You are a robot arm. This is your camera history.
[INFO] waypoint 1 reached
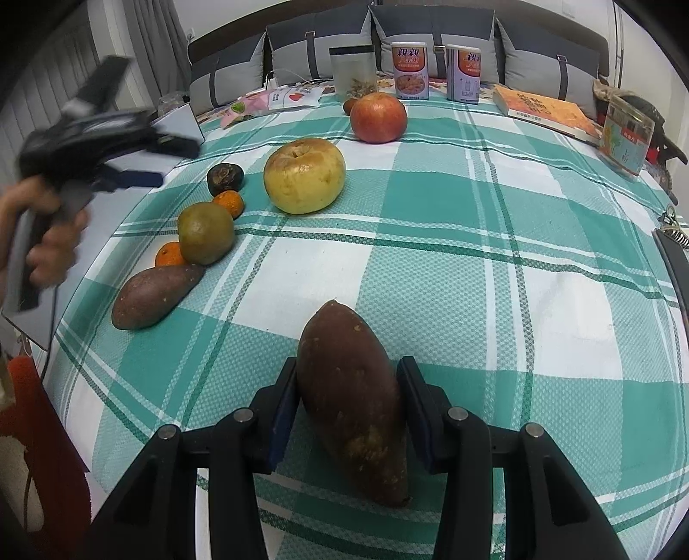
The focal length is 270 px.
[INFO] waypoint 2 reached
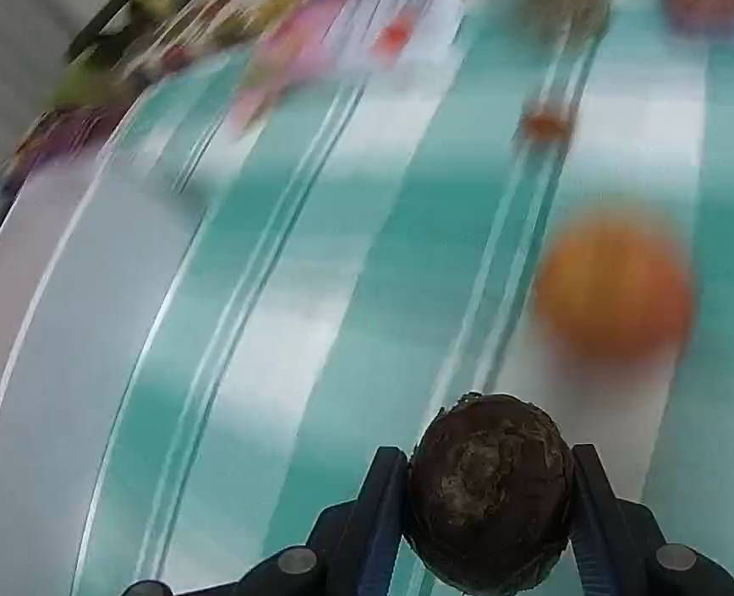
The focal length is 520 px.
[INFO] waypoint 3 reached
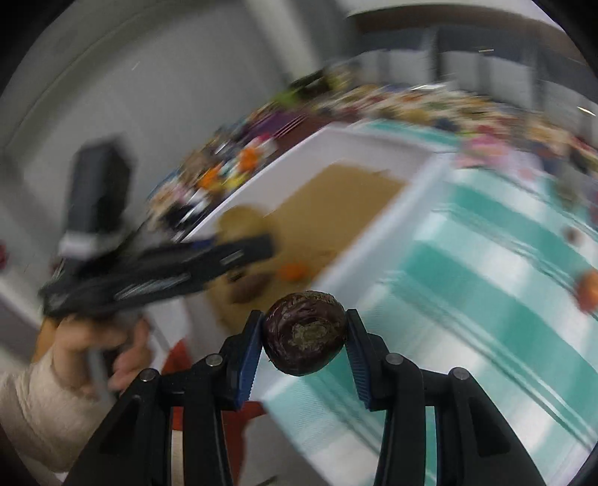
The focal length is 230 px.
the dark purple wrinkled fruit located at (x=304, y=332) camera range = 10cm
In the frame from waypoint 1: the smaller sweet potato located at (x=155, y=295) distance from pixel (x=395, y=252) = 17cm
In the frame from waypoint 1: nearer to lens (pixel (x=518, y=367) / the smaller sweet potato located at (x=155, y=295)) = pixel (x=518, y=367)
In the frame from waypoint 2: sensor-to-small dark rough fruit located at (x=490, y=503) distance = 10cm
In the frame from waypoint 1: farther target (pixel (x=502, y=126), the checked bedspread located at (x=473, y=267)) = pixel (x=502, y=126)
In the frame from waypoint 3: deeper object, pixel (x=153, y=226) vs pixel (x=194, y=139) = pixel (x=194, y=139)
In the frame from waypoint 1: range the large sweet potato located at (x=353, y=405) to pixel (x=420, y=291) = 8cm
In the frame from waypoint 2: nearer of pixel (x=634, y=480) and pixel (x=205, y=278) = pixel (x=634, y=480)
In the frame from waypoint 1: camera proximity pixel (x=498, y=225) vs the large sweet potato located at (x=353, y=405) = the large sweet potato located at (x=353, y=405)
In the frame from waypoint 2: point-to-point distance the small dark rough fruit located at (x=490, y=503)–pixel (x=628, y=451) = 11cm
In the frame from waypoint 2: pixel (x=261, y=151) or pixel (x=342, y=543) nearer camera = pixel (x=342, y=543)
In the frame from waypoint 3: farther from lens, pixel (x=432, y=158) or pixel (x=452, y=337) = pixel (x=432, y=158)
